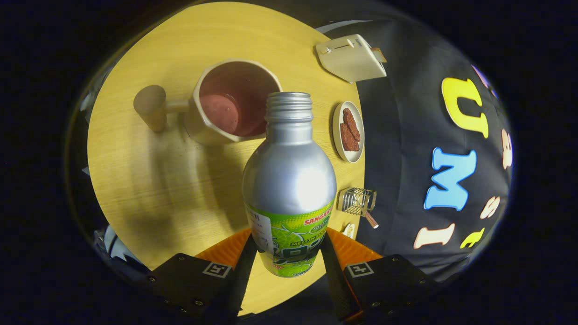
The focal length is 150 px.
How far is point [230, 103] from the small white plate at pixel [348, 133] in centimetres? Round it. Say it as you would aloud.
thirty-five centimetres
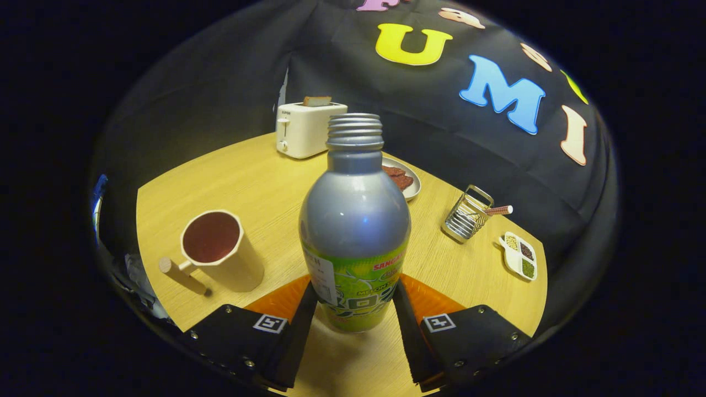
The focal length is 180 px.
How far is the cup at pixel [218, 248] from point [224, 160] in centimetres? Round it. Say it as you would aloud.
forty-six centimetres
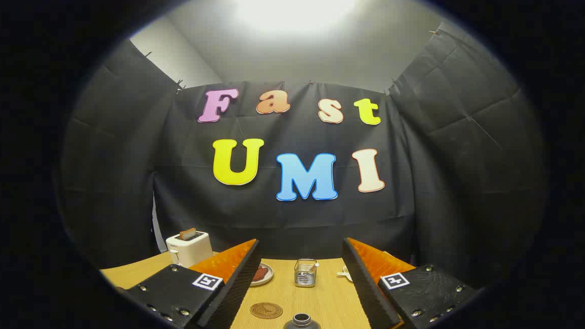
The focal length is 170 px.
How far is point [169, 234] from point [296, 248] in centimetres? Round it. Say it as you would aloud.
ninety centimetres
